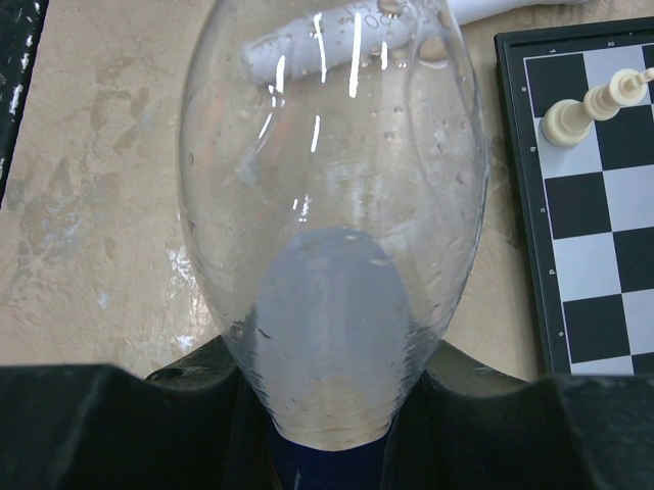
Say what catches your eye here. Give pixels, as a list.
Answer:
- clear plastic bottle [327, 204]

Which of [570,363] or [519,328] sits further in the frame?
[519,328]

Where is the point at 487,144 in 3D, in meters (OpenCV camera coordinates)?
(0.095, -0.066, 0.248)

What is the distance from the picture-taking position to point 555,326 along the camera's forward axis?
0.739 feet

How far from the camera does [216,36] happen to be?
0.786 ft

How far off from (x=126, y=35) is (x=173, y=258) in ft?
0.459

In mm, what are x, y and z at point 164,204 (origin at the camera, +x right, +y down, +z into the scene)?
(-102, -28, 240)

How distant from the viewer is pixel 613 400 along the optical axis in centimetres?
3.2

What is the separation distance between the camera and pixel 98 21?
24.2cm

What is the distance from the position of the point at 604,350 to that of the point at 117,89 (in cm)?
32.4

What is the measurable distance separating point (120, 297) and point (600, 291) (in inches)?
10.98

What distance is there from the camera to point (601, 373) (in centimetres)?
22.5

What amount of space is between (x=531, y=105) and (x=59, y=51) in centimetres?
28.2

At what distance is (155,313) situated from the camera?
0.779ft

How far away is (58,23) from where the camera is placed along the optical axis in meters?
0.241

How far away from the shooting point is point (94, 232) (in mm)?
238
